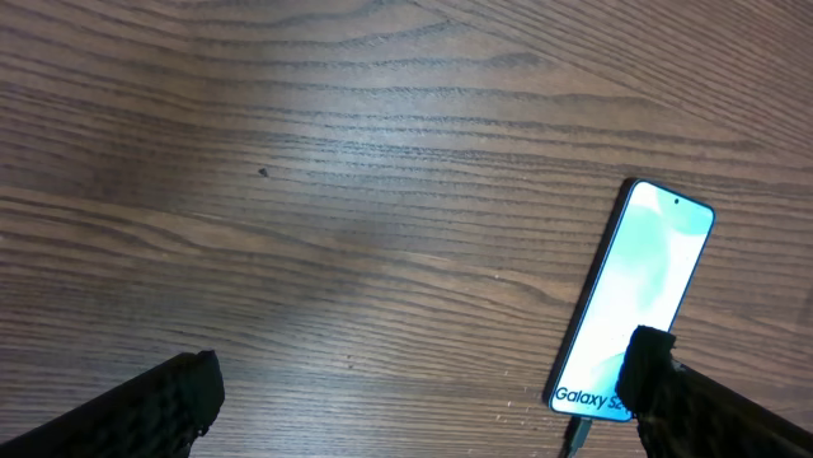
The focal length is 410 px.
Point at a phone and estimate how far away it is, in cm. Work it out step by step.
Pixel: (658, 227)
Edges: (582, 415), (673, 191)
Span in the image = √((673 - 582)² + (415 - 191)²) = 242 px
Real span ≈ 15.5 cm
Distance = focal length × real span / span in the image = 410 × 15.5 / 242 = 26.3 cm
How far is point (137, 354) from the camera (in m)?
0.192
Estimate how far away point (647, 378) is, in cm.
8.4
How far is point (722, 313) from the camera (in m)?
0.303
